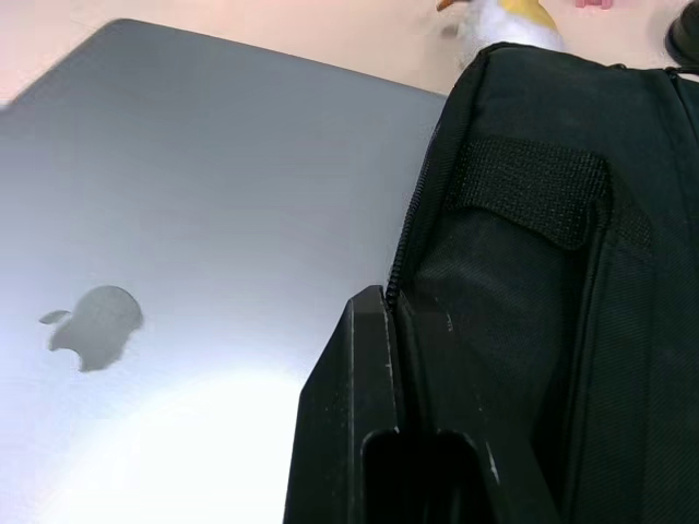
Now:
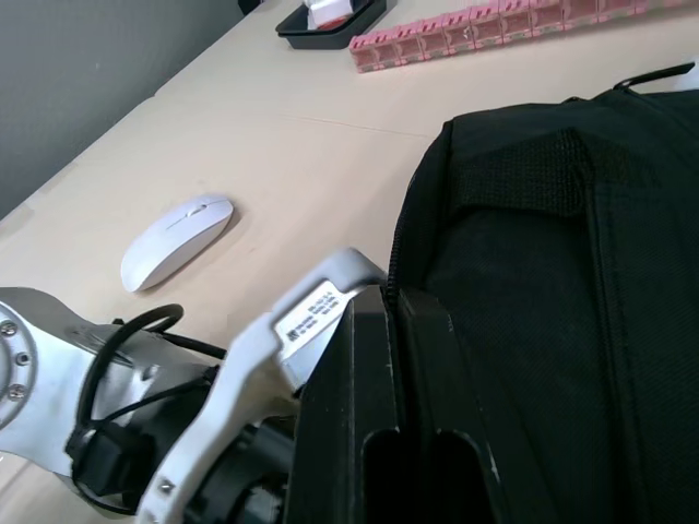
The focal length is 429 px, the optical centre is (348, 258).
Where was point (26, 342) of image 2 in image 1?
out of view
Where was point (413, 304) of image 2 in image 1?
on the gripper
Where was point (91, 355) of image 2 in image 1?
out of view
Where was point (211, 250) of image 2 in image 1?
out of view
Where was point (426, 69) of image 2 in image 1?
out of view
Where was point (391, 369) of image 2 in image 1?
on the gripper
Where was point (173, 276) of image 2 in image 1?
out of view
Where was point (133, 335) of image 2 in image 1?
out of view
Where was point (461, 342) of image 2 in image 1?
on the gripper
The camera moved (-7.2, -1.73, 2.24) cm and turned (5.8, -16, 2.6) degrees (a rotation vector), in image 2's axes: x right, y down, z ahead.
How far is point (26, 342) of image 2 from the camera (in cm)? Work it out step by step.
In image 1: out of view, so can't triangulate
Estimated depth: about 17.2 cm
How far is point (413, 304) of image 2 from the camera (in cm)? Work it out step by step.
In image 1: it moves with the camera, so can't triangulate
Estimated depth: about 8.3 cm
